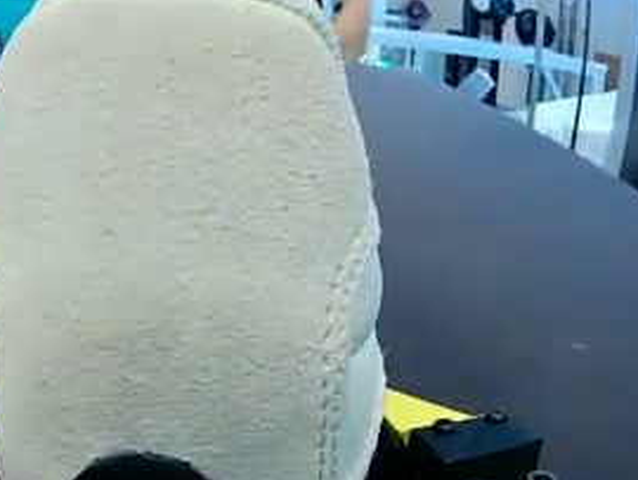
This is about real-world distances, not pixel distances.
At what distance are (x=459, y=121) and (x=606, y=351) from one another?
1.410ft

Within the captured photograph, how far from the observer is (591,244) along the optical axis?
0.299 m

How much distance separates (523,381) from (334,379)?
14.7cm

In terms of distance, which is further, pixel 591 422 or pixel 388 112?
pixel 388 112

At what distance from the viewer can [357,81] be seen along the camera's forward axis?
0.789 metres

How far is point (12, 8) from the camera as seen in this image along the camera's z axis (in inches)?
17.47

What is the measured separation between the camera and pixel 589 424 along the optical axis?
0.157 meters

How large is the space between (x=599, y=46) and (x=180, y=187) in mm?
3457

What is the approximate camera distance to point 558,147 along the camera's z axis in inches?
20.79

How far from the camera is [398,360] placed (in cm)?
18.5

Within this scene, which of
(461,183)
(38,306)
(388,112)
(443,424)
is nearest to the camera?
(38,306)

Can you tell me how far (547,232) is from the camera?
30.9 cm

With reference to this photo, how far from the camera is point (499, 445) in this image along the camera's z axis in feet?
0.241

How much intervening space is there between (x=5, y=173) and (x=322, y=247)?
0.041 metres

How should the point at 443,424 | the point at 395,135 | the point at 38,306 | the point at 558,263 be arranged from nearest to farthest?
the point at 38,306
the point at 443,424
the point at 558,263
the point at 395,135

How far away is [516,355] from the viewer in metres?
0.192

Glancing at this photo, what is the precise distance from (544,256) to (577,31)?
143.46 inches

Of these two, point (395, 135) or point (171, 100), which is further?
point (395, 135)

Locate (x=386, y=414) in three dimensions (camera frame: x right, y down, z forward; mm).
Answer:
(14, 34, 94)

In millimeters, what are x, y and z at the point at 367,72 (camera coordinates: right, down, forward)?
(100, -308, 900)

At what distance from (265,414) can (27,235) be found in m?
0.037

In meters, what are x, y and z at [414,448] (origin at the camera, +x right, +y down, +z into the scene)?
(0.018, 0.036, 0.081)

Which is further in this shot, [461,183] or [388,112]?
[388,112]
